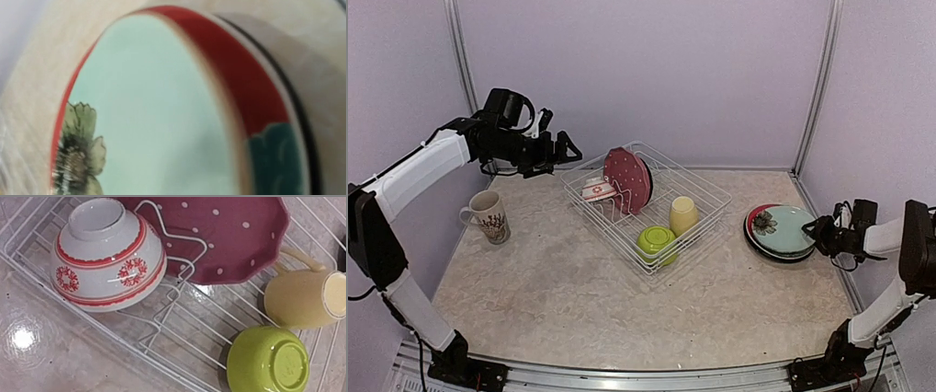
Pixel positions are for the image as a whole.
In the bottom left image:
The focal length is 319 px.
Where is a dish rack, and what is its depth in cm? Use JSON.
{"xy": [187, 330], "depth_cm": 38.3}
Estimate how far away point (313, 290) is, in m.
0.353
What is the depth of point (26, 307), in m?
0.296
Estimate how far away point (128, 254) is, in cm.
24.8
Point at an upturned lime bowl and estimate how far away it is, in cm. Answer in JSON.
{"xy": [268, 369], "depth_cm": 33.7}
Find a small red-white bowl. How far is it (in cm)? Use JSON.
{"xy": [108, 255], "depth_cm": 24.1}
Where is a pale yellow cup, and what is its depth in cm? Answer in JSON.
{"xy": [304, 298], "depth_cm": 36.2}
